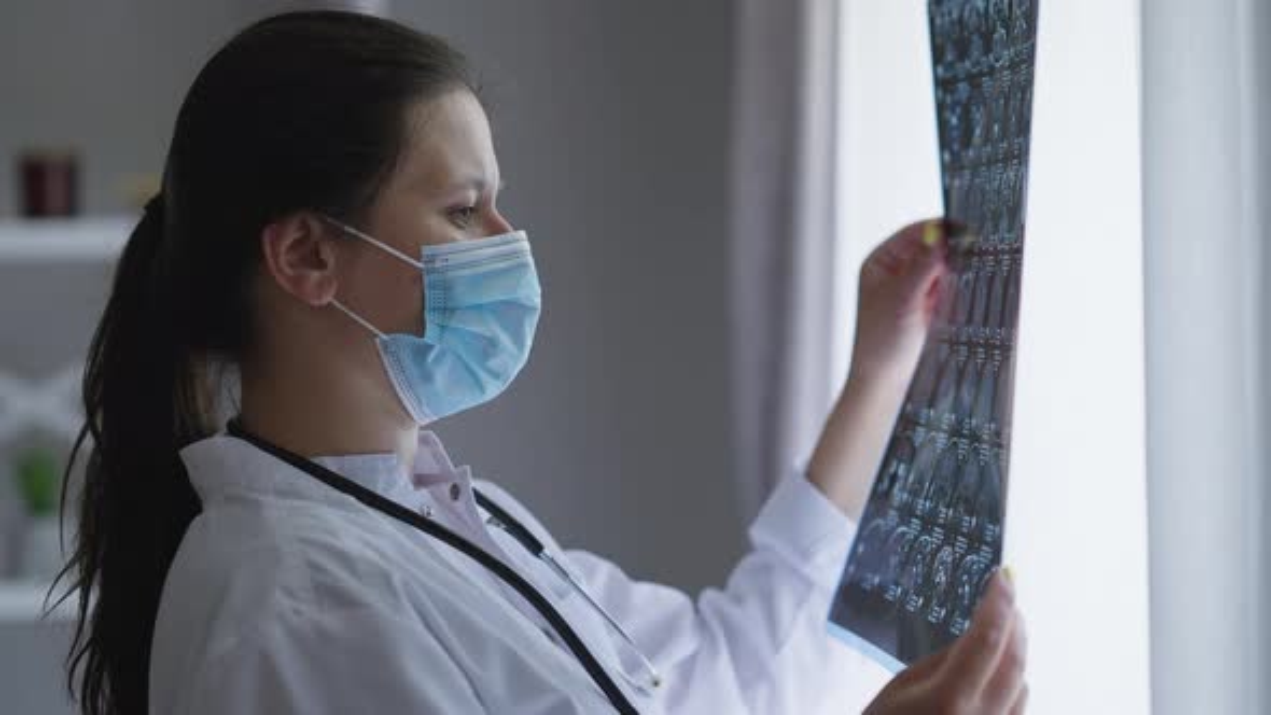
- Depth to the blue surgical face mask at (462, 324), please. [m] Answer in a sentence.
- It's about 1.32 m away.
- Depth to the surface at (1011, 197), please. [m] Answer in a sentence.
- It's about 1.20 m away.
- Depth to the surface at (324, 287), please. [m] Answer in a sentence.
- It's about 1.29 m away.
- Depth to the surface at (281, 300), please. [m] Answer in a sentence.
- It's about 1.30 m away.
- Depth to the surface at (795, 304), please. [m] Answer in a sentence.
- It's about 1.82 m away.
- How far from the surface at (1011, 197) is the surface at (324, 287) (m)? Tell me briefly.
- approx 0.38 m
